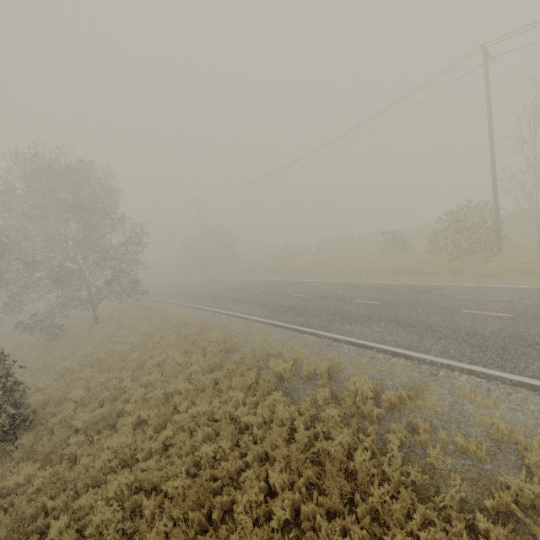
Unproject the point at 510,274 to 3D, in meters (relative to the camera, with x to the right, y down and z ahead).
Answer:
(12.31, 0.24, 13.80)

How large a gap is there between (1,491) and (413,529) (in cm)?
1042

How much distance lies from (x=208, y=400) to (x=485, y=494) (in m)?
6.97

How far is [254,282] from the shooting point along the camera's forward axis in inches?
1031

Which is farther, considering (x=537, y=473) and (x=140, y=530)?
(x=140, y=530)

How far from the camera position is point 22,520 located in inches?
261

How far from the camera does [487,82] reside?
51.7 feet

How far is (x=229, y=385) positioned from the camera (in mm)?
10031

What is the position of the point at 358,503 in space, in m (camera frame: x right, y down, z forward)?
(1.68, 4.44, 5.14)

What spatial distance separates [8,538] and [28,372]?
13927mm

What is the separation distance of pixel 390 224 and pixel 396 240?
108 feet

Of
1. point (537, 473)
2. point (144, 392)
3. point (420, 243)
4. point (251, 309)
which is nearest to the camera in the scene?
point (537, 473)

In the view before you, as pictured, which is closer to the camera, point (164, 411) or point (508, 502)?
point (508, 502)

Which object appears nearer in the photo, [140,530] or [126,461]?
[140,530]

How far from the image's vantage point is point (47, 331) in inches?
818

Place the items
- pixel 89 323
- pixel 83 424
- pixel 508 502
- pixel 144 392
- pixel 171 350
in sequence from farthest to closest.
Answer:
pixel 89 323, pixel 171 350, pixel 144 392, pixel 83 424, pixel 508 502

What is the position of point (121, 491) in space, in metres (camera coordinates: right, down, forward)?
(-3.61, 5.41, 6.59)

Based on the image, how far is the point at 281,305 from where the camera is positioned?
17.0 metres

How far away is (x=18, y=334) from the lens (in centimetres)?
2673

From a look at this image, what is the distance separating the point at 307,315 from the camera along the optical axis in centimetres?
1445

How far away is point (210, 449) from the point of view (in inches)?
267

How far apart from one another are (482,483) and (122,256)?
24.0 m

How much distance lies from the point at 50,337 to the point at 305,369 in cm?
2235
